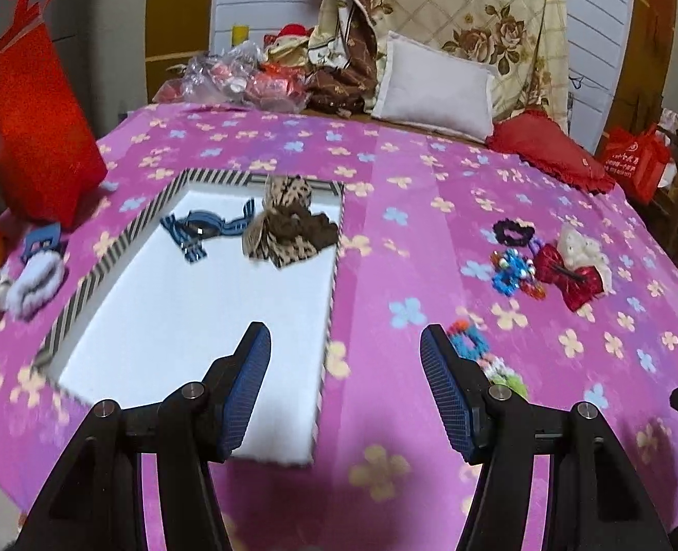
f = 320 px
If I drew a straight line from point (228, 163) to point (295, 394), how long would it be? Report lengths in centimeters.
Around 40.8 cm.
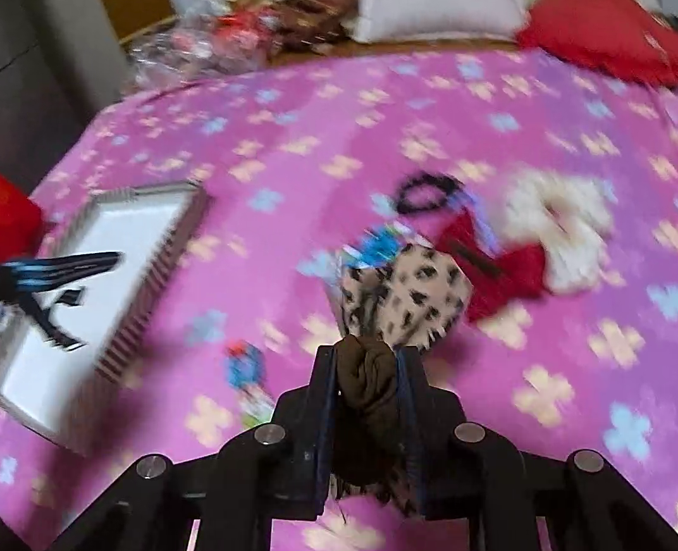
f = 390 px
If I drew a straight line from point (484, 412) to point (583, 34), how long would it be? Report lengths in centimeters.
Around 68.2 cm.
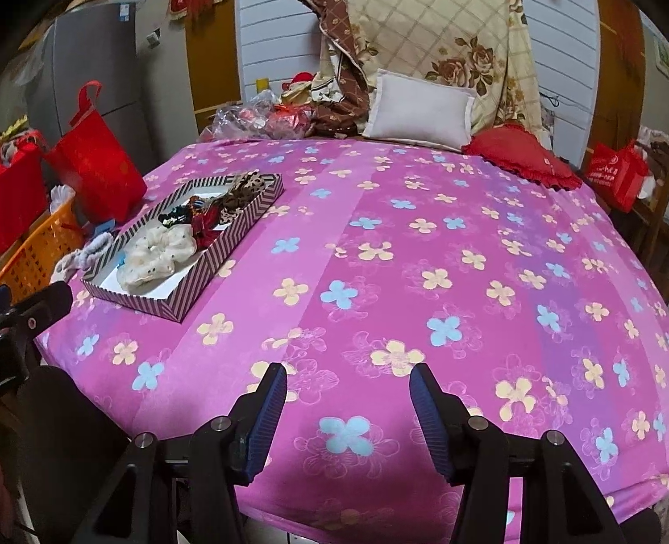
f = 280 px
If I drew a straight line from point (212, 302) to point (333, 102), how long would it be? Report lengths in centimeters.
Around 96.9 cm.
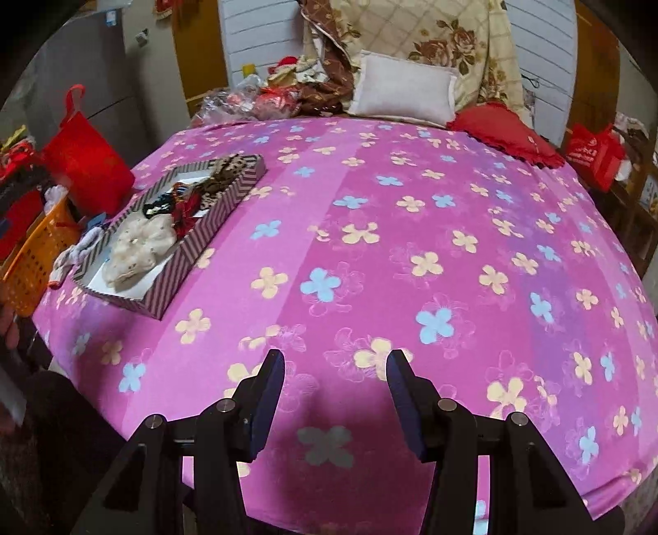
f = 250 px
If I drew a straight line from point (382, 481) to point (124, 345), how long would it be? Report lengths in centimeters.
Around 28.5 cm.
